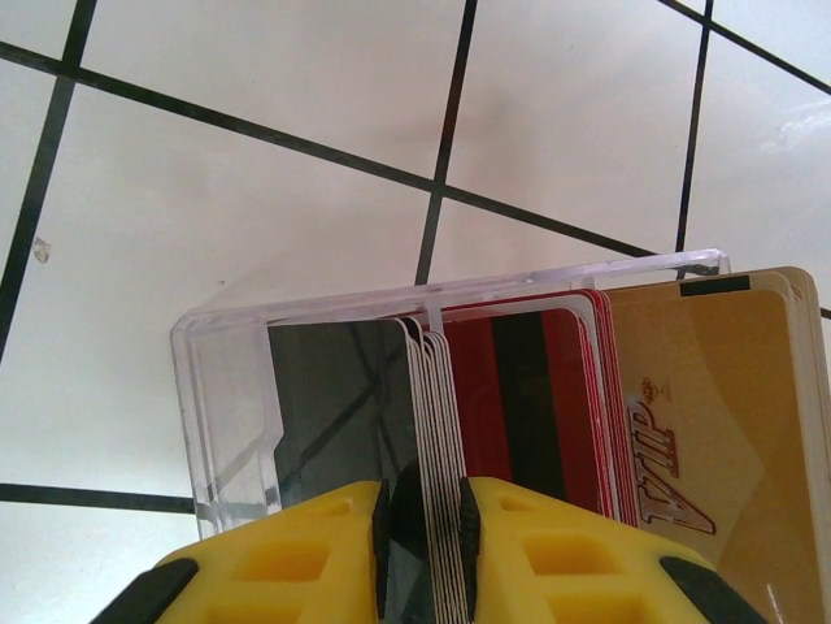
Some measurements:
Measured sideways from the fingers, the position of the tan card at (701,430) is 6.1cm right.
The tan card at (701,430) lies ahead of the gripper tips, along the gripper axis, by 2.2cm.
